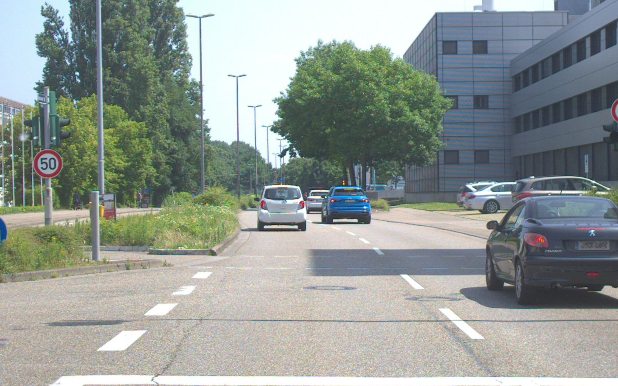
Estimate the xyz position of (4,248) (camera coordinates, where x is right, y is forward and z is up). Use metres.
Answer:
(-4.97, 22.23, -0.91)

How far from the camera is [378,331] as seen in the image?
14.2 m

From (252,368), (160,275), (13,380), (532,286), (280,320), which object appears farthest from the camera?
(160,275)

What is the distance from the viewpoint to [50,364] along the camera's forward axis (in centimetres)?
1157

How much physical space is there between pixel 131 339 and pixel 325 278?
9.11 m

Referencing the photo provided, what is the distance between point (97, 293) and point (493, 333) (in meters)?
7.24

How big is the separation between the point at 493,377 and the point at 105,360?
11.0 ft

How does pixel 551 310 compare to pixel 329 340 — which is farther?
pixel 551 310

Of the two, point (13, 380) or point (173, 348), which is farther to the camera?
point (173, 348)

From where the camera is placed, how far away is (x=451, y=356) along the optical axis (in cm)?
1205

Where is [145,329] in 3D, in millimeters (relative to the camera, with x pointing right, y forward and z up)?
(-1700, 14117, -1416)

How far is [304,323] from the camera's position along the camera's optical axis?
587 inches

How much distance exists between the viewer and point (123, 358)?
11.9 metres

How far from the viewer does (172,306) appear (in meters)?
16.9

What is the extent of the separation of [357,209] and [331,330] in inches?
1615

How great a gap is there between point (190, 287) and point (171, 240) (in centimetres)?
1042

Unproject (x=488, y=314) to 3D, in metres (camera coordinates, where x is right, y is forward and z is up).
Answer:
(2.12, 16.04, -1.43)

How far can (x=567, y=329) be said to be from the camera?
14.3m

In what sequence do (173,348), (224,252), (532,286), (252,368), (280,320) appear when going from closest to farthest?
(252,368)
(173,348)
(280,320)
(532,286)
(224,252)

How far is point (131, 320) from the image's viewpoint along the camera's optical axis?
49.9ft

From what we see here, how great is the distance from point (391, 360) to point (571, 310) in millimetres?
5172

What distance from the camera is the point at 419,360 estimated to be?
11816 millimetres

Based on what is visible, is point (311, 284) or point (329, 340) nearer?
point (329, 340)
